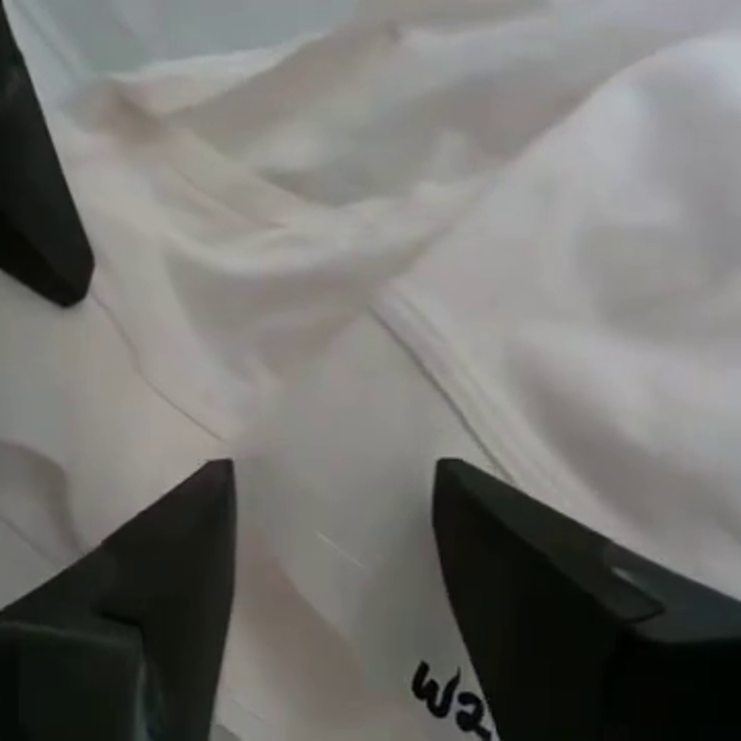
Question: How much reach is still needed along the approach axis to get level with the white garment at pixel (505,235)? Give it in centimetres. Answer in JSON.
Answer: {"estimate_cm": 3.6}

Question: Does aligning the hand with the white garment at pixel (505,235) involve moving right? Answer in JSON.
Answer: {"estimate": true}

